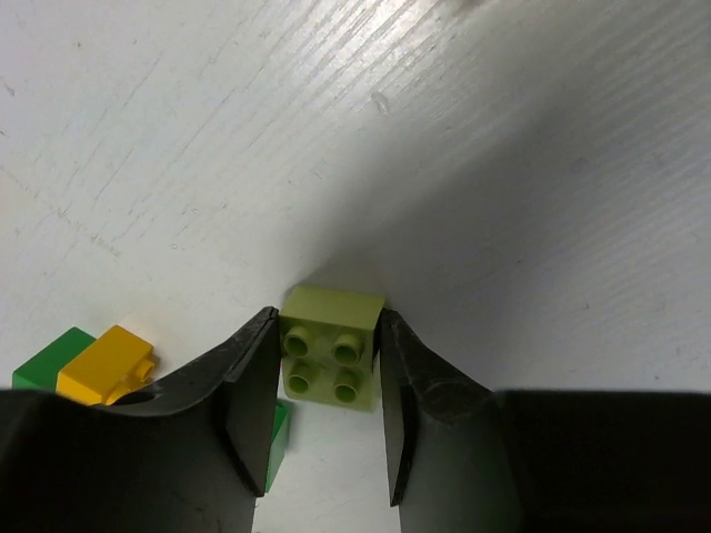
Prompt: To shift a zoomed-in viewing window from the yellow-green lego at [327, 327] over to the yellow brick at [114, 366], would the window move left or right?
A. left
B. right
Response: A

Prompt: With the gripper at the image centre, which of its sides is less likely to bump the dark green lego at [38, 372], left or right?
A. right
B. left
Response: A

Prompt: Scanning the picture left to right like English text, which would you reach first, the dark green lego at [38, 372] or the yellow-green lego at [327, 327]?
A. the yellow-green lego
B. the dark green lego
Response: B

